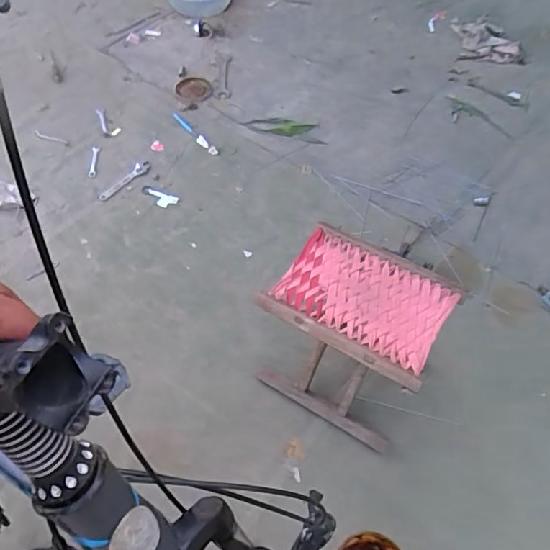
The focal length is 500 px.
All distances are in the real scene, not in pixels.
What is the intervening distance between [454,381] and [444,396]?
0.138 ft

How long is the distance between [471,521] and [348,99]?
1.158 meters

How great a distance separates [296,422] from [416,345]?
0.336 metres

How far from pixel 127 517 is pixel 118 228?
1.116 metres

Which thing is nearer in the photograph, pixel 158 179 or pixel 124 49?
pixel 158 179

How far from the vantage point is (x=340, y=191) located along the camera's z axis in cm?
138.0

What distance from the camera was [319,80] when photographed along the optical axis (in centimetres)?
151.8

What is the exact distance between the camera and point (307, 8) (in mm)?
1706

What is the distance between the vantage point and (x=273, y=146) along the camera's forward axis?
1516mm

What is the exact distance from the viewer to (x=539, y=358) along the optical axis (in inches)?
43.59

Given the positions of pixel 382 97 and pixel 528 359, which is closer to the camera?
pixel 528 359

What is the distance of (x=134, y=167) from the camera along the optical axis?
4.812 ft

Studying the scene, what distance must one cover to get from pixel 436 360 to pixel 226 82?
3.541 ft

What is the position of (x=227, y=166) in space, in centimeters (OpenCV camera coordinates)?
(-13.6, -30.9, 143.5)

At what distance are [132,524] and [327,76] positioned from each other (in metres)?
1.426

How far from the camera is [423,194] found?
53.74 inches

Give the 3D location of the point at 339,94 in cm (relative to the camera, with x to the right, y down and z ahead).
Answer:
(19.0, -53.3, 148.9)

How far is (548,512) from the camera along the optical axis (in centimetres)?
94.7

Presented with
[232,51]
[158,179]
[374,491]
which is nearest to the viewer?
[374,491]

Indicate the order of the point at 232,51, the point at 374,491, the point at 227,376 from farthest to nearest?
1. the point at 232,51
2. the point at 227,376
3. the point at 374,491

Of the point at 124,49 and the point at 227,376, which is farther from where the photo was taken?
the point at 124,49

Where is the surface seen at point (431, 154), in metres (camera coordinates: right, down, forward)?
(0.449, -0.346, 1.443)

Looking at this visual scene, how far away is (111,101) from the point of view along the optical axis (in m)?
1.655
